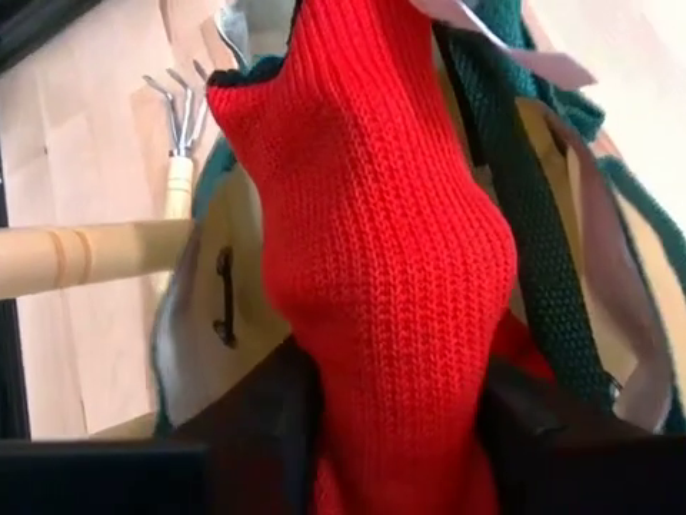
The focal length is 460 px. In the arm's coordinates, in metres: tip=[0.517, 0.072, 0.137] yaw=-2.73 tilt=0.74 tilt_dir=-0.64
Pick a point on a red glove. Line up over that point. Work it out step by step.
Red glove: pixel (372, 215)
Spot straight below the gripper: (383, 337)
Offset right in the picture ~ 0.013 m, ignoring height (the point only appears left of the landing spot because of the viewpoint)
Offset up in the picture ~ 0.015 m
Picture right, in the arm's axes = (cos(yaw), sin(yaw)) = (cos(-2.73), sin(-2.73)) = (-0.916, -0.400)
Picture up, in the arm's axes = (-sin(yaw), cos(yaw)) = (0.400, -0.916)
Move = offset right * picture right + offset up * picture up = 0.013 * (-0.916, -0.400) + 0.015 * (0.400, -0.916) = (-0.006, -0.019) m
Goal = tip + move = (0.517, 0.072) + (-0.006, -0.019) = (0.511, 0.053) m
Distance to move = sqrt((-0.006)**2 + (-0.019)**2) = 0.01992 m
Lined up before moving (within 0.02 m)? 0.01992 < 0.02, so yes
